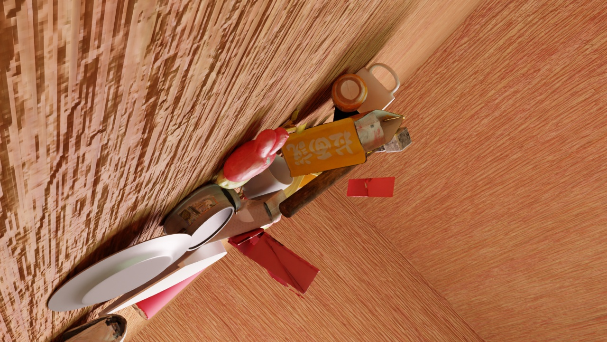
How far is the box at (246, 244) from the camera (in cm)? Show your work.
Edges: (134, 304), (313, 278)
True span ~ 33.5 cm
Apparent span = sqrt((313 - 134)**2 + (304 - 278)**2) = 181 px
Focal length ~ 440 px
Depth = focal length * true span / apparent span = 440 * 33.5 / 181 = 81.4 cm
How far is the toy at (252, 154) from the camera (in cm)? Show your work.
Edges: (216, 182), (288, 132)
True span ~ 12.1 cm
Apparent span = sqrt((288 - 216)**2 + (182 - 132)**2) = 88 px
Depth = focal length * true span / apparent span = 440 * 12.1 / 88 = 60.5 cm
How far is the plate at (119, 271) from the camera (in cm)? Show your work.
Edges: (49, 308), (191, 237)
True span ~ 19.8 cm
Apparent span = sqrt((191 - 49)**2 + (308 - 237)**2) = 159 px
Depth = focal length * true span / apparent span = 440 * 19.8 / 159 = 54.8 cm
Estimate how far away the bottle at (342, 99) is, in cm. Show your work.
Edges: (349, 73), (349, 112)
True span ~ 7.1 cm
Apparent span = 112 - 73 = 39 px
Depth = focal length * true span / apparent span = 440 * 7.1 / 39 = 80.1 cm
